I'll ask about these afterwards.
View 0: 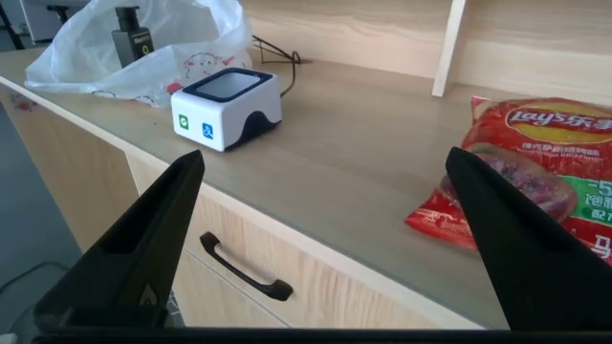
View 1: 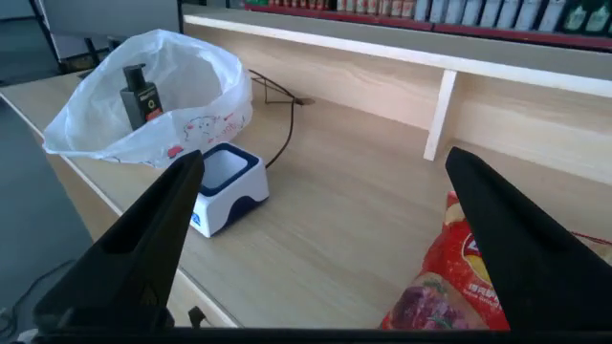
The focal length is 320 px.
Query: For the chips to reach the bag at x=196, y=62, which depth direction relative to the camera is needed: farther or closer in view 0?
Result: farther
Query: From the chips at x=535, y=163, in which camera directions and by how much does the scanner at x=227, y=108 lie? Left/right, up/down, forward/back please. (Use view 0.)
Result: 25.4 cm to the left, 6.6 cm up, 12.3 cm forward
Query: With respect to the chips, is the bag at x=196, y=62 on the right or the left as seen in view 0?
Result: left
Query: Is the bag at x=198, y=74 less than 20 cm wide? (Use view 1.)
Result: no
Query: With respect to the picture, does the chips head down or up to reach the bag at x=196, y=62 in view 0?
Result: up
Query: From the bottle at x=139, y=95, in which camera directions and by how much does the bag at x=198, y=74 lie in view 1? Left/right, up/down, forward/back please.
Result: 7.9 cm to the right, 6.3 cm up, 8.4 cm forward
